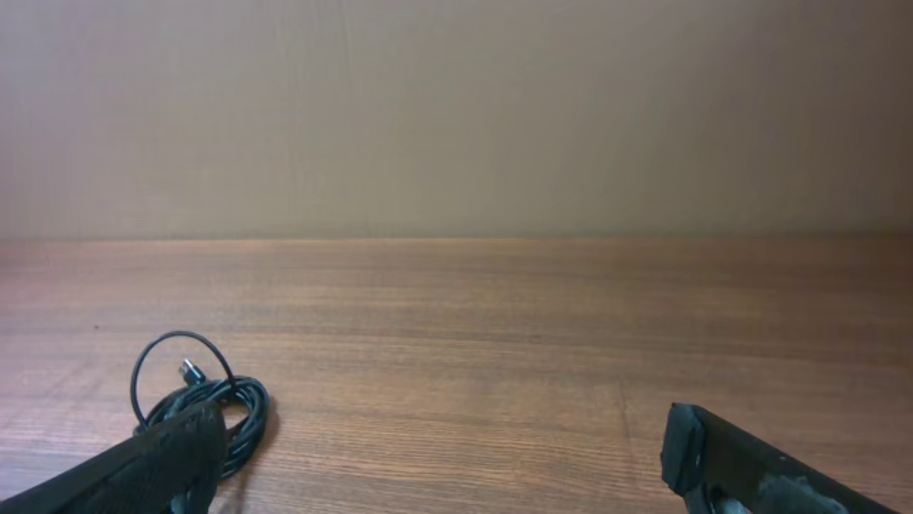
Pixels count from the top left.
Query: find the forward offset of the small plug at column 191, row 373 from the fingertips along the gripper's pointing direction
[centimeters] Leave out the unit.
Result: 24
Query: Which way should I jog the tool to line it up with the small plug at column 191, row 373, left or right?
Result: left
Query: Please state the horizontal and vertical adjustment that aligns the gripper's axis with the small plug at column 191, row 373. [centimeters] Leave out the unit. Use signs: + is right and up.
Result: [-22, -18]
